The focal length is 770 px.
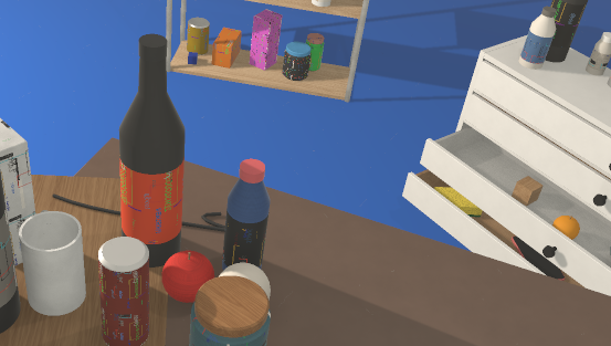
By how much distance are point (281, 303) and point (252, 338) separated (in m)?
0.159

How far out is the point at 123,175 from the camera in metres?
0.904

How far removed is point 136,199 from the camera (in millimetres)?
909

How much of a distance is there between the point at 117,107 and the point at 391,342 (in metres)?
1.646

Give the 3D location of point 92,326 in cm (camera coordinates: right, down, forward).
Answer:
(-24.8, 17.9, 88.5)

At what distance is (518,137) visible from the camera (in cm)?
188.9

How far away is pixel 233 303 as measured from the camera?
2.655ft

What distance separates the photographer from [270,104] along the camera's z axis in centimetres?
249.8

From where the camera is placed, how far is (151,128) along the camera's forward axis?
85.7cm

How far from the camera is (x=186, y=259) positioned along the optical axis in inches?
35.87

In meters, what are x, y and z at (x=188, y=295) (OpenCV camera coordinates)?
(-0.138, 0.145, 0.905)

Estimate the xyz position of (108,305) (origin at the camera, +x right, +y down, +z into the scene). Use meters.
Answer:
(-0.212, 0.143, 0.819)

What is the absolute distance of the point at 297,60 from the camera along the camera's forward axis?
2.560m

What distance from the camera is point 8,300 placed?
846mm
